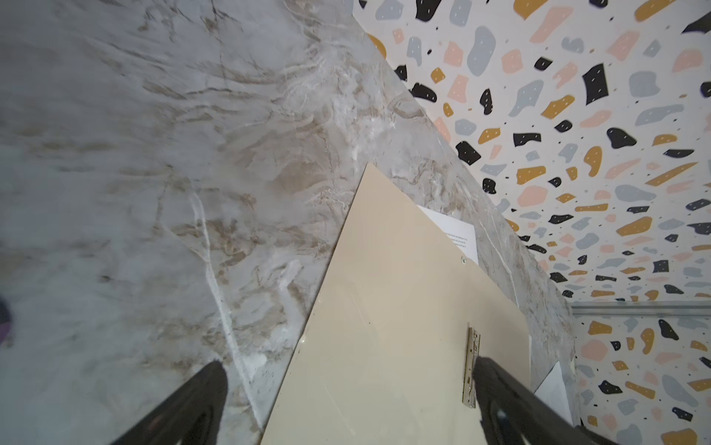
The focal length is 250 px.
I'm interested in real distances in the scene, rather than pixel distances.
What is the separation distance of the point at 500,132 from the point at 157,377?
0.56 m

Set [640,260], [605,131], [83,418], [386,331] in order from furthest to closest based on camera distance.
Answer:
[640,260] → [605,131] → [386,331] → [83,418]

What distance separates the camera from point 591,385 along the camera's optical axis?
694 millimetres

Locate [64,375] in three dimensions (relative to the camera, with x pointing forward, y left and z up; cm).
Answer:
(14.0, 16.1, -7.5)

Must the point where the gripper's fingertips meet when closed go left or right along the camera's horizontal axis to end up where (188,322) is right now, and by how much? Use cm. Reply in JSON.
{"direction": "left", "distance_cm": 11.5}

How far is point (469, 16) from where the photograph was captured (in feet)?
1.13

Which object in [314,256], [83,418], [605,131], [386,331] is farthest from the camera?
[605,131]

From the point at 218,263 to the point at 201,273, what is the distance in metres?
0.01

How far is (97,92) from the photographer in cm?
17.2

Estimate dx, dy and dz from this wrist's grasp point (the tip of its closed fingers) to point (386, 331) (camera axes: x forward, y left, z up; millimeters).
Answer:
(193, -42, -55)

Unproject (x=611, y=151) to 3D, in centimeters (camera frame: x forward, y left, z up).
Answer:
(42.1, -44.1, 12.9)

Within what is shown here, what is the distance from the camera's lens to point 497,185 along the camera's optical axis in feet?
1.79

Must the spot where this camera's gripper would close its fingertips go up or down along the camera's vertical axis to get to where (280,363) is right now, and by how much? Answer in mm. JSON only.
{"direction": "down", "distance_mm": 52}

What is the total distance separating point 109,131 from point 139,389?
0.16 meters

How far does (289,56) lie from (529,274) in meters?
0.66

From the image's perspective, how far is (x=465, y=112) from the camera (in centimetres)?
44.7

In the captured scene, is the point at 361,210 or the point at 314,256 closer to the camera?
the point at 314,256

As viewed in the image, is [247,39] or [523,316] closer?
[247,39]

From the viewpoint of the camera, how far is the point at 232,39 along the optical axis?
24.1 cm

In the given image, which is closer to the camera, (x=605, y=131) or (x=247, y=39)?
(x=247, y=39)

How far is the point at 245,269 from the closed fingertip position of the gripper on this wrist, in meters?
0.14

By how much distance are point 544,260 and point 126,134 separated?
86.9cm

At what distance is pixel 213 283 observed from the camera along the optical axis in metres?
0.19

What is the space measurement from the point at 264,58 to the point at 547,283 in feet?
2.61

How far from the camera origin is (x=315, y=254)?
251 mm

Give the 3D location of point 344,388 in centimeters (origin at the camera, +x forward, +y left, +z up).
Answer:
(24.2, 0.6, -14.1)

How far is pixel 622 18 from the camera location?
302 mm
